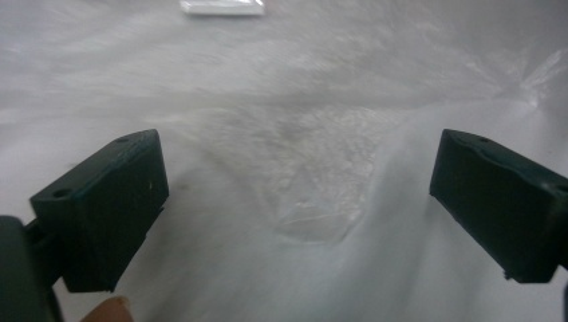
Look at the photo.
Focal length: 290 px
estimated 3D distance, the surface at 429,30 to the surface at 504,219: 9.8 cm.
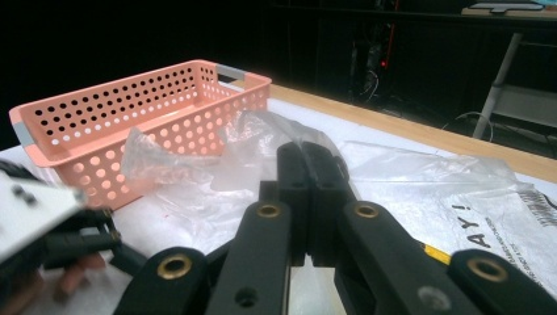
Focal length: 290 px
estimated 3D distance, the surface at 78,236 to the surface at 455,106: 185.4 cm.
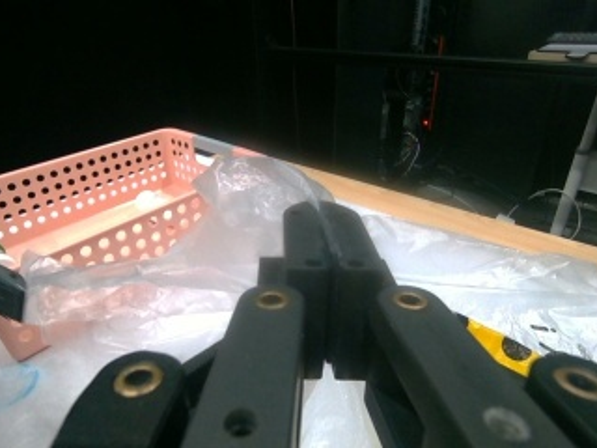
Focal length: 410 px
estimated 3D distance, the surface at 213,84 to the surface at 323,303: 135.6 cm.
